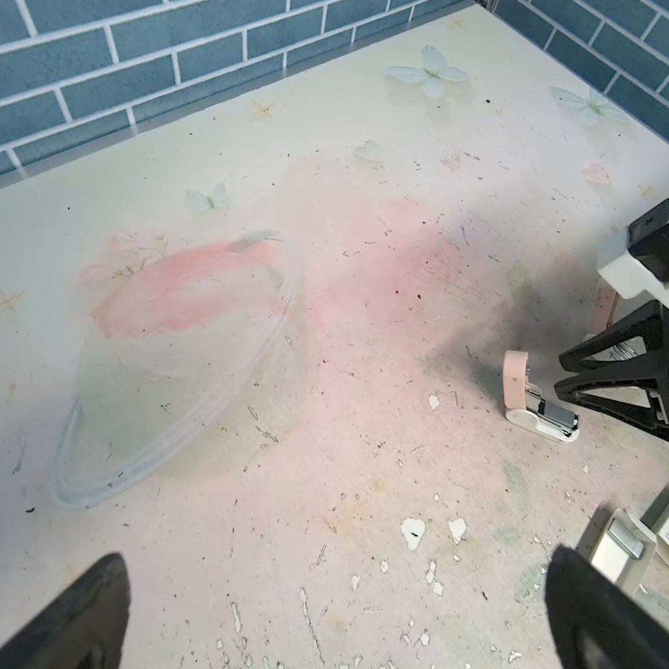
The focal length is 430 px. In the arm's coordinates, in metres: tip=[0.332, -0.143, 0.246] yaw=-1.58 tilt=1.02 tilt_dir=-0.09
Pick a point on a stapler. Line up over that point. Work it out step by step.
Stapler: pixel (535, 417)
Spot straight below the gripper: (281, 591)
Gap right in the image ≈ 0.197 m
Gap up in the image ≈ 0.112 m
Image right, in the arm's axes = (cos(yaw), sin(yaw)) = (cos(-1.58), sin(-1.58)) = (-0.009, -1.000)
Image up, in the arm's axes = (-sin(yaw), cos(yaw)) = (1.000, -0.009)
Move = gap right * image right + gap up * image up = 0.197 * (-0.009, -1.000) + 0.112 * (1.000, -0.009) = (0.110, -0.198) m
New position = tip + move = (0.332, -0.143) + (0.110, -0.198) = (0.442, -0.341) m
Length of the move = sqrt(0.110^2 + (-0.198)^2) = 0.227 m
Lined up before the move (within 0.02 m)? 0.227 >= 0.02, so no
